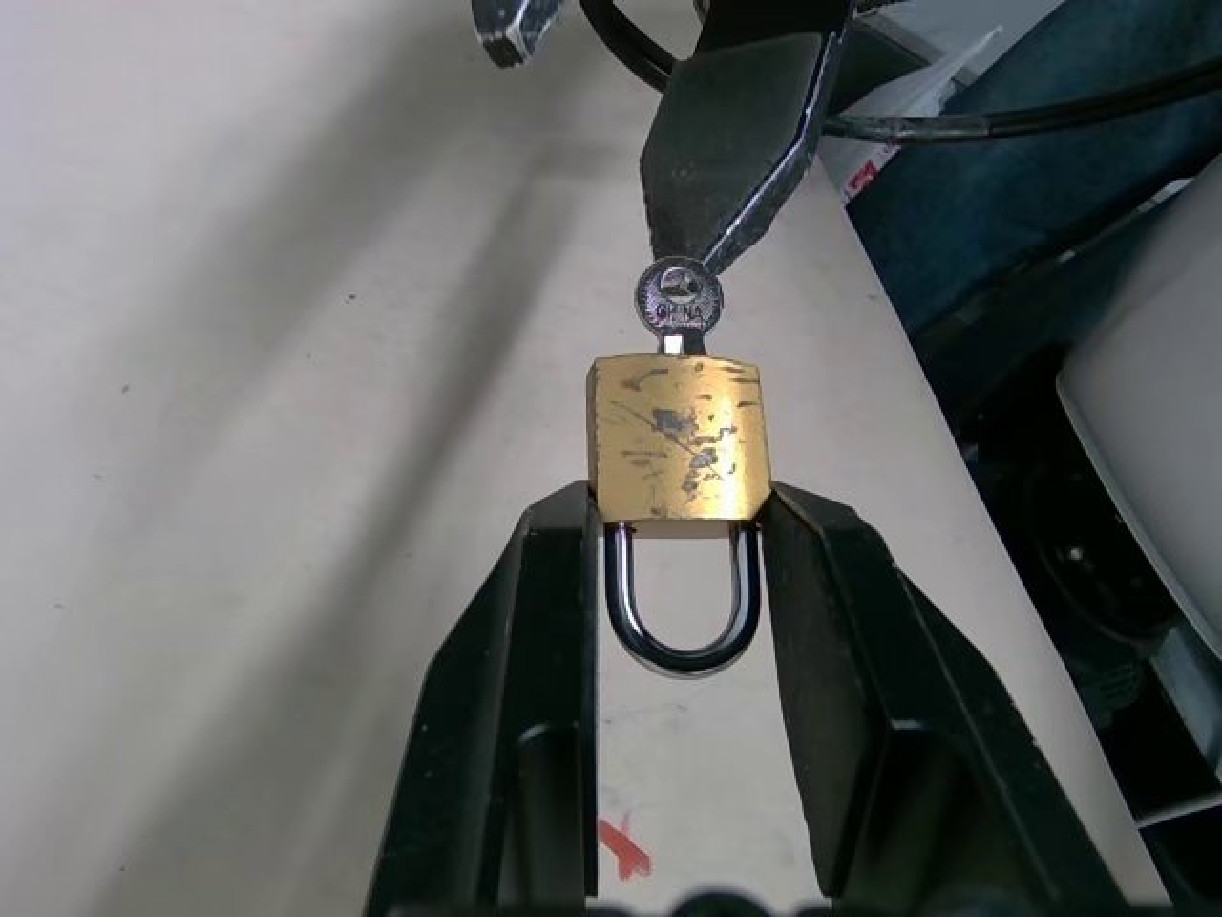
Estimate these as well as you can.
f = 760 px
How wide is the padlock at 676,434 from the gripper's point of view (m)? Around 0.022 meters across.
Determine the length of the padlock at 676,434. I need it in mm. I'd put the padlock at 676,434 at 54 millimeters.
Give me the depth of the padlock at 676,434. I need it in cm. Around 9.0 centimeters.
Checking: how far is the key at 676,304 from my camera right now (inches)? Looks like 4.0 inches.
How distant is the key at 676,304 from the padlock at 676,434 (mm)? Looks like 21 millimeters.
